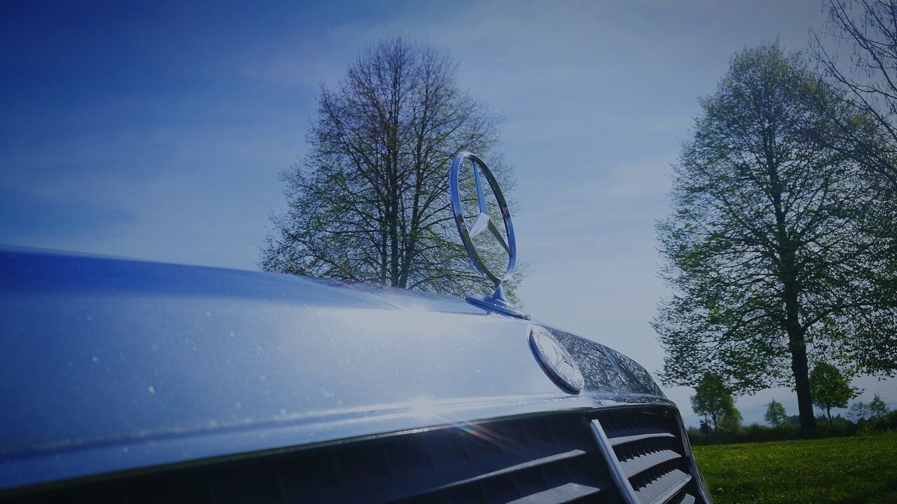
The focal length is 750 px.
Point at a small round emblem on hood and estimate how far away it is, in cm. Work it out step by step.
Pixel: (555, 359)
Endpoints: (531, 327), (579, 392)
Span in pixels = √((579 − 531)² + (392 − 327)²) = 81 px
Physical span ≈ 5.3 cm
Depth = focal length × physical span ÷ span in pixels = 750 × 5.3 ÷ 81 = 49.1 cm
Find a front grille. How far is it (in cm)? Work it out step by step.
Pixel: (434, 469)
Endpoints: (19, 496), (682, 453)
Span in pixels = √((682 − 19)² + (496 − 453)²) = 664 px
Physical span ≈ 34.8 cm
Depth = focal length × physical span ÷ span in pixels = 750 × 34.8 ÷ 664 = 39.3 cm
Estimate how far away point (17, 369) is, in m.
0.305
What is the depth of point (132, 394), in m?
0.318
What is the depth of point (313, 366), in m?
0.365
